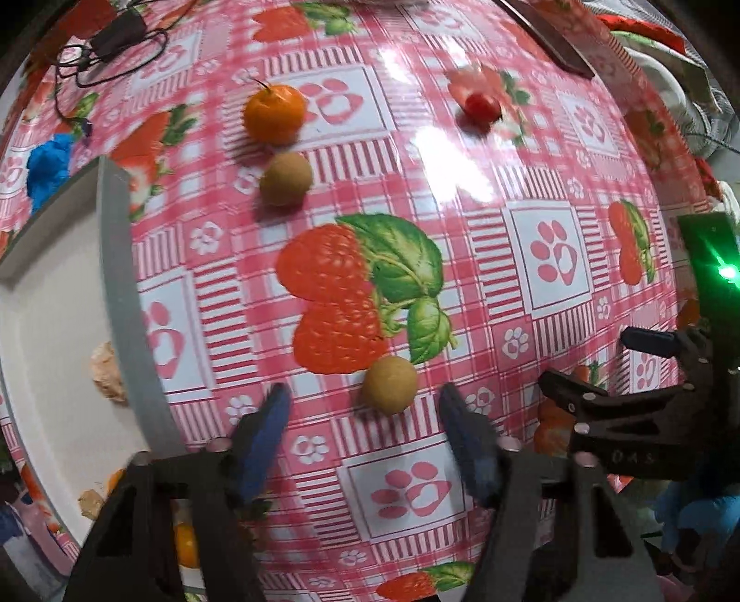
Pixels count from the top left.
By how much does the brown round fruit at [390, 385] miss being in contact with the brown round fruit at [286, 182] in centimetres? 8.1
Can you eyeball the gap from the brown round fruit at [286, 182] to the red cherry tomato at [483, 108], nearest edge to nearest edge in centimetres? 11.1
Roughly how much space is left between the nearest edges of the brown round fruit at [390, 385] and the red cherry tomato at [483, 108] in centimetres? 15.3
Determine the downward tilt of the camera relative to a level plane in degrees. 83
